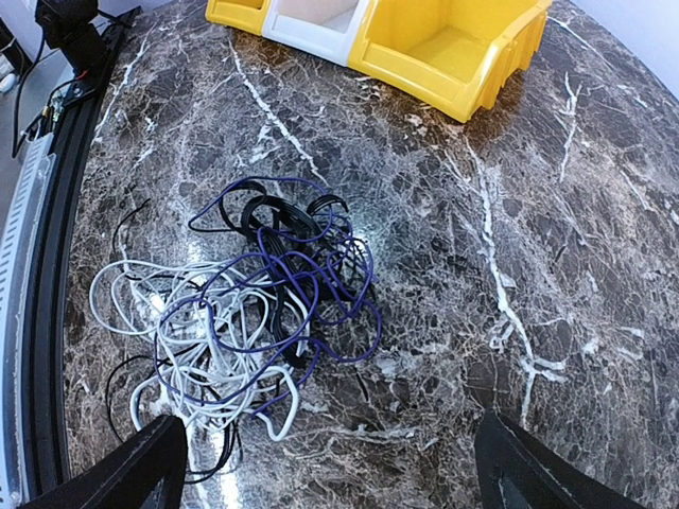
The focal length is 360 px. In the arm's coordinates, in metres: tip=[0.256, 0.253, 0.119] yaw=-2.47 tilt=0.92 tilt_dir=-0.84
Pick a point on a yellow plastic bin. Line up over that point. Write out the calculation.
Yellow plastic bin: pixel (449, 52)
Spot straight below the gripper: (349, 433)
Offset right in the image ~ 0.117 m
Offset up in the image ~ 0.339 m
Image right, in the arm's axes = (cos(yaw), sin(yaw)) = (cos(-2.47), sin(-2.47)) = (-0.783, -0.622)
Image up, in the arm's axes = (-sin(yaw), cos(yaw)) = (0.622, -0.783)
Move = offset right * image right + offset up * image up = 0.117 * (-0.783, -0.622) + 0.339 * (0.622, -0.783) = (0.119, -0.338) m
Goal = tip + move = (0.256, 0.253) + (0.119, -0.338) = (0.375, -0.085) m
Length of the move = sqrt(0.119**2 + (-0.338)**2) = 0.358 m
Already lined up (within 0.02 m)? 0.358 >= 0.02, so no
